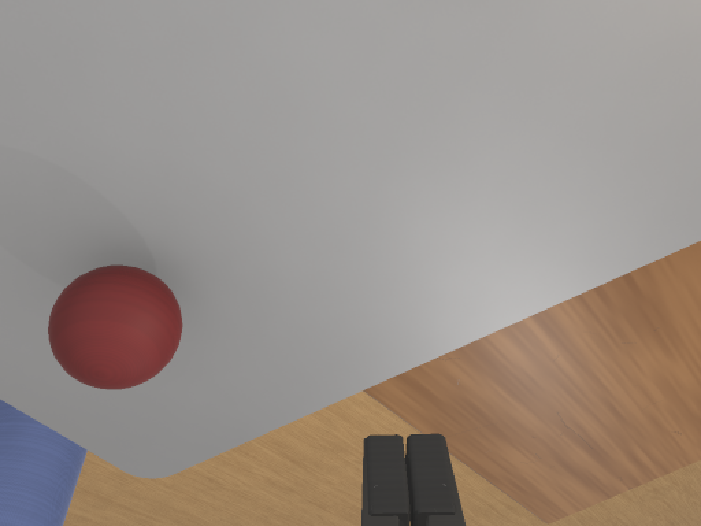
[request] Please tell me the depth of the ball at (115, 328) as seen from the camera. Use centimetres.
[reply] Somewhere near 15.9 centimetres.
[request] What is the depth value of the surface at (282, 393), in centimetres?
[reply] 23.7 centimetres, roughly.
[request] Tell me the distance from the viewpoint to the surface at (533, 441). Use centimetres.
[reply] The depth is 28.1 centimetres.
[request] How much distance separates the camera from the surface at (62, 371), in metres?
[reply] Roughly 0.217 metres.
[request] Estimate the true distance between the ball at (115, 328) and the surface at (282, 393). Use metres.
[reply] My estimate is 0.095 metres.
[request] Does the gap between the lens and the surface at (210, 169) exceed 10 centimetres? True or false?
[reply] True.
